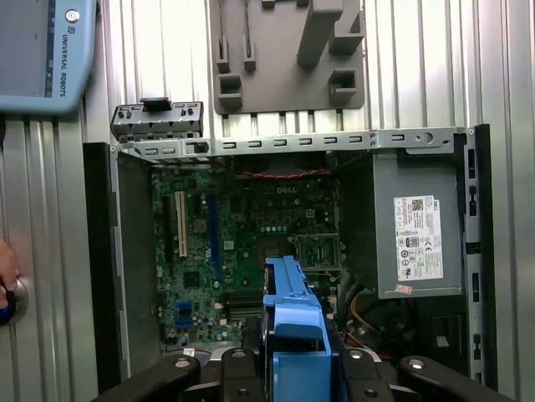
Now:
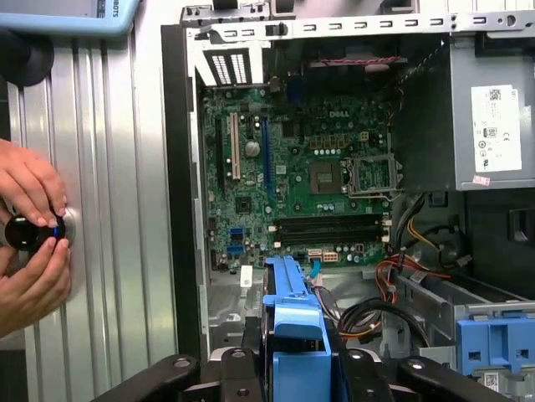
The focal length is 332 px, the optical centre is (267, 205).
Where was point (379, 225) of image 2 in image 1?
[325, 301]
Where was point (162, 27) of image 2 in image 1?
[84, 145]
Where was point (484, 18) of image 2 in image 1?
[402, 136]
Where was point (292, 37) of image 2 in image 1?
[212, 154]
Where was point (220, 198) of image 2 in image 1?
[169, 273]
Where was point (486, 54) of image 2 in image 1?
[408, 165]
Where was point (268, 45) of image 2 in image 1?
[194, 155]
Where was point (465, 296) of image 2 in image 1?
hidden
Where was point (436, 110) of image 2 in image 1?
[366, 211]
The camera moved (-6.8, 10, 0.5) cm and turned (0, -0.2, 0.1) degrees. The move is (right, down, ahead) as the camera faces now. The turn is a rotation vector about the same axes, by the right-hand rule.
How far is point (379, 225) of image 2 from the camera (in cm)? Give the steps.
In image 1: (325, 301)
Lens distortion: small
With the camera's turn undone = (325, 301) rotated by (0, 0.2, -0.1) degrees = (326, 301)
Shift in y = 301 - 225 = 76 px
Pixels from centre = 301 - 205 = 96 px
Depth = (focal length * move down - pixels from centre * move ahead) / shift = (332 * 10 - 96 * 0.5) / 76 = (3320 - 48) / 76 = 3272 / 76 = 43.1 cm
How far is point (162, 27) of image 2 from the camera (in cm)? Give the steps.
In image 1: (84, 145)
Lens distortion: small
With the camera's turn undone = (84, 145) rotated by (0, 0.2, -0.1) degrees = (85, 145)
Shift in y = 145 - 27 = 118 px
Pixels from centre = 145 - 205 = -60 px
Depth = (focal length * move down - pixels from centre * move ahead) / shift = (332 * 10 - (-60) * 0.5) / 118 = (3320 - (-30)) / 118 = 3350 / 118 = 28.4 cm
